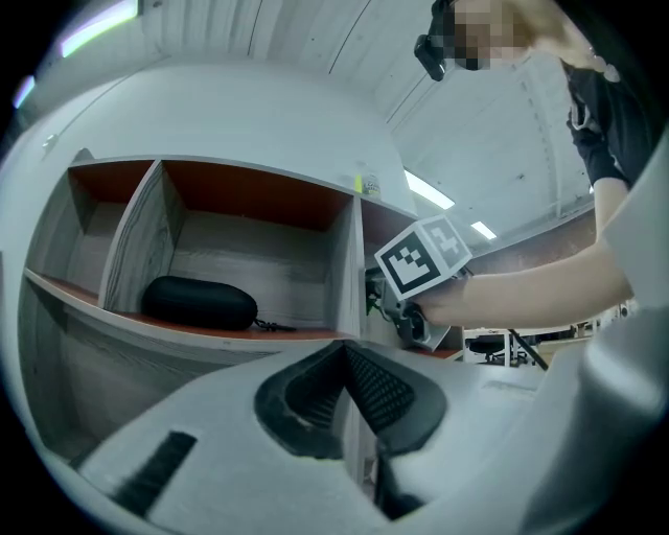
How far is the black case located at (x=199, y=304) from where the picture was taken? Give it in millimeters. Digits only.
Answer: 146
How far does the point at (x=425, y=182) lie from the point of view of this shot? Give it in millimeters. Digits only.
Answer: 1555
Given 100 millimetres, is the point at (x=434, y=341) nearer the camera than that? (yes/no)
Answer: No.
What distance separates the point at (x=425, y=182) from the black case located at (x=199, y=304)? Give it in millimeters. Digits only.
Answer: 2087
